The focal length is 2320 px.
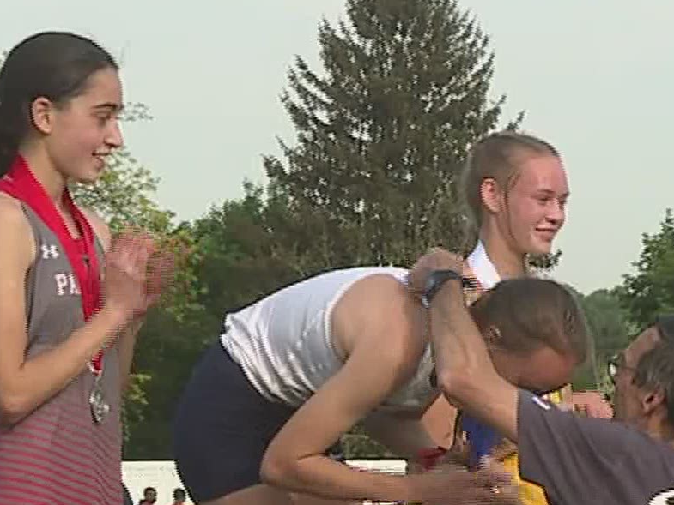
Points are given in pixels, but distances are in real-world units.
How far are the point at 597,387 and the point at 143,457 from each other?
69377 millimetres

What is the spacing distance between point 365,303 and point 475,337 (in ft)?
1.14

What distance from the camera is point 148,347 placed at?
78149 mm

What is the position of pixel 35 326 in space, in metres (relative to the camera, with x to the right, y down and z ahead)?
(-0.60, 0.15, 4.65)

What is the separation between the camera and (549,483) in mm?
4580

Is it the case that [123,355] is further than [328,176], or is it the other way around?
[328,176]

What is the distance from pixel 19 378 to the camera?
14.8 ft

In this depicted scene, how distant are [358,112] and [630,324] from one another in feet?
38.1

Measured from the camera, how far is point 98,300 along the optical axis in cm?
481

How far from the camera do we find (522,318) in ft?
16.3

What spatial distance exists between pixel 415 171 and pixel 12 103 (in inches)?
2755

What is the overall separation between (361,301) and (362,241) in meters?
67.9

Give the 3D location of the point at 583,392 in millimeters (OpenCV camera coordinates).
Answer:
(637, 362, 5976)

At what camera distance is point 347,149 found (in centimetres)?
7478

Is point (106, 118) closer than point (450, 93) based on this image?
Yes

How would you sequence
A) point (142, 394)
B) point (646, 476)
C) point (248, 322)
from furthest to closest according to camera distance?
1. point (142, 394)
2. point (248, 322)
3. point (646, 476)

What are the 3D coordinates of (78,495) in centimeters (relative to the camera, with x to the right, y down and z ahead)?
(-52, 49, 463)

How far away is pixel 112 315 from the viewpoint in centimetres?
462

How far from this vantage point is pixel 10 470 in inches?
179

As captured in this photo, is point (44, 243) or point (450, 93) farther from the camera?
point (450, 93)

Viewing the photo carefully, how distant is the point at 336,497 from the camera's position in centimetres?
492

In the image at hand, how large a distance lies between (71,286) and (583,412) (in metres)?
1.55

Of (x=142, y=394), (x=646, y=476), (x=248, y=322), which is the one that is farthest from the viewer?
(x=142, y=394)
